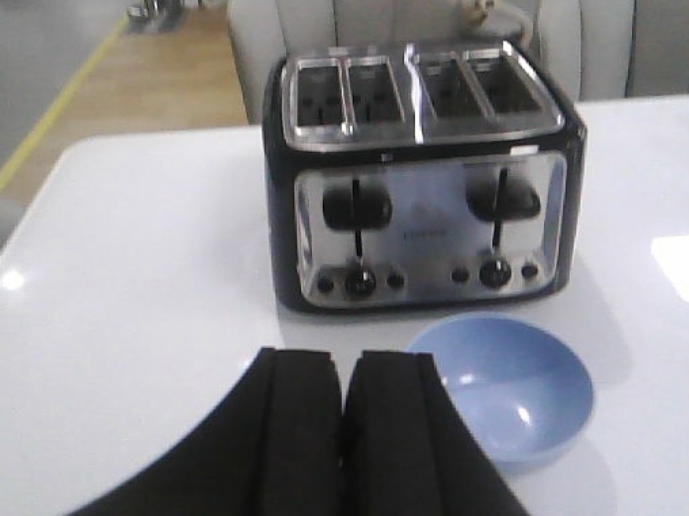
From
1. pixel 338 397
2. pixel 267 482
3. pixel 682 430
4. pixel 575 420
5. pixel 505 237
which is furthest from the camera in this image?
pixel 505 237

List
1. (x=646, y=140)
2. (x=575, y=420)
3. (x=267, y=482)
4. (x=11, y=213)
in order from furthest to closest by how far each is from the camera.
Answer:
(x=646, y=140)
(x=11, y=213)
(x=575, y=420)
(x=267, y=482)

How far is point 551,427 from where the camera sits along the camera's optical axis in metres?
0.48

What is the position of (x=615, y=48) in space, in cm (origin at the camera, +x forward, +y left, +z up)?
(137.9, -56.0, 43.6)

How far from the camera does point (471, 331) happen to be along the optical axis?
51.6 cm

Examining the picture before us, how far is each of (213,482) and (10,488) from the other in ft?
1.60

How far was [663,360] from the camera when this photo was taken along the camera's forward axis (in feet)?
1.79

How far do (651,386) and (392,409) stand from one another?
49.5 cm

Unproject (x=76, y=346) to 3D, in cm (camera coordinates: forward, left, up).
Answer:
(60.0, 23.9, -7.9)

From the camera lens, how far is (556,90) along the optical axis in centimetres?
57.4

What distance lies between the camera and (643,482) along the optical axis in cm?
46.1

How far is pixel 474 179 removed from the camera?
1.695 feet

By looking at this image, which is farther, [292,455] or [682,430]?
[682,430]

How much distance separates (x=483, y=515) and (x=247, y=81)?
143.1 centimetres

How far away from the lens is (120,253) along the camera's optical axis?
707 millimetres

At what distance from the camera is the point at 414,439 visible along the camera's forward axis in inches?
3.53

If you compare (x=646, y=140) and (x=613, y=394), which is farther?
(x=646, y=140)

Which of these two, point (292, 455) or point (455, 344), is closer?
point (292, 455)

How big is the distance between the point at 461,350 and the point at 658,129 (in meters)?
0.53

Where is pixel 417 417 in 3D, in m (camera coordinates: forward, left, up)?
(0.095, -0.010, -0.023)

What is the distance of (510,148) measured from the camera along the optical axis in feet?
1.65

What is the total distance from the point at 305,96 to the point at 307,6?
0.96 metres

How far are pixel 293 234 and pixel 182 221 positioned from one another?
25.8 cm
